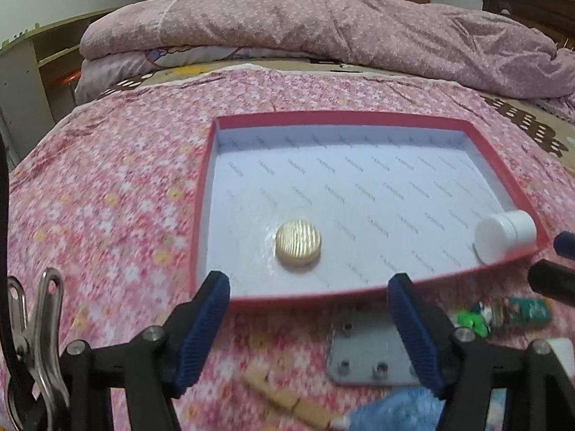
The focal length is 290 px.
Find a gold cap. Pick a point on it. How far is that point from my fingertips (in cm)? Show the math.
Where the fingertips would meet: at (306, 276), depth: about 13.1 cm
Gold cap: at (298, 244), depth: about 18.7 cm
Ahead = object depth - fingertip depth = 18.7 - 13.1 = 5.6 cm
Right of the fingertips: about -0.5 cm
Down from the fingertips: about -0.7 cm
Straight-line distance = sqrt(ahead^2 + right^2 + down^2) = sqrt(5.6^2 + (-0.5)^2 + (-0.7)^2) = 5.7 cm
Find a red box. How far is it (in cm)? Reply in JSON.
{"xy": [342, 120], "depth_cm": 27.1}
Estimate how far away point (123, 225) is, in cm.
19.4
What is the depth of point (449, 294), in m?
0.181
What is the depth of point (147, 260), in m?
0.178
